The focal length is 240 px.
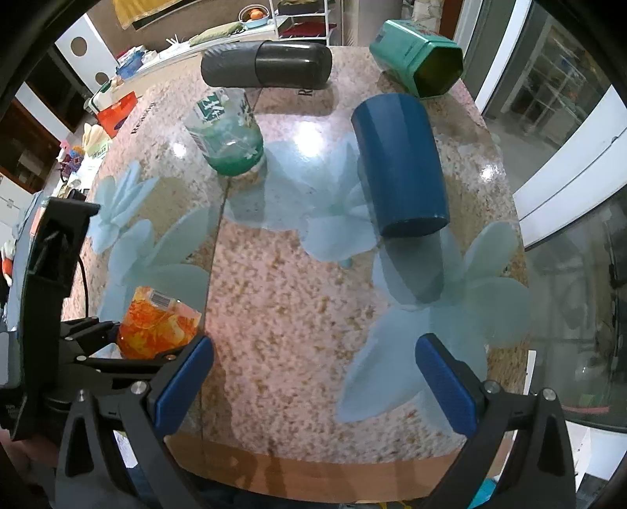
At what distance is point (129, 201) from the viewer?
0.249 m

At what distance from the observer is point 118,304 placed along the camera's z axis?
214mm

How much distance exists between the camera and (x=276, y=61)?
0.215 m

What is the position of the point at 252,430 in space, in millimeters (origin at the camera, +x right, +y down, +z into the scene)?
(-57, 147, 175)

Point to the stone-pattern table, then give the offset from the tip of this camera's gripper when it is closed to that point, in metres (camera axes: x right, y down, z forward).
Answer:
[298,282], offset (-0.016, -0.023, 0.075)

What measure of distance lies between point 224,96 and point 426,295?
0.255m

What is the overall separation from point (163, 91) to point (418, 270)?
1.838 ft

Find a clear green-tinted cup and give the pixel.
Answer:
(227, 133)

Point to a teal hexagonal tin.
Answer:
(419, 67)

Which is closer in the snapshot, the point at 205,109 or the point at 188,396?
the point at 188,396

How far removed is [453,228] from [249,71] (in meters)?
0.311

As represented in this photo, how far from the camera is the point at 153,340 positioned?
0.132 metres

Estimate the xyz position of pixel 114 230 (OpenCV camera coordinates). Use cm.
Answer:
(-27.5, -5.0, 24.1)

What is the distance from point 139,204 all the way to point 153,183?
34 mm

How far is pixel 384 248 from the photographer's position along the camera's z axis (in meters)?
0.206

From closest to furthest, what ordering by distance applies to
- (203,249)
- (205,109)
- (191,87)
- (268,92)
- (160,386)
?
(160,386), (205,109), (203,249), (268,92), (191,87)

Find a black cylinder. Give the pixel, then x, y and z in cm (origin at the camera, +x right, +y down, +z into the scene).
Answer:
(267, 65), at (-6.2, -25.5, 22.0)

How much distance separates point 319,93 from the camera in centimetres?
26.3

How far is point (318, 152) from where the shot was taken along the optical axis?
0.236m

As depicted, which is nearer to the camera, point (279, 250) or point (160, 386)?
point (160, 386)

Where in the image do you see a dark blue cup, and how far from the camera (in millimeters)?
(400, 165), 162 millimeters

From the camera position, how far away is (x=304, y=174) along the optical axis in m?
0.230
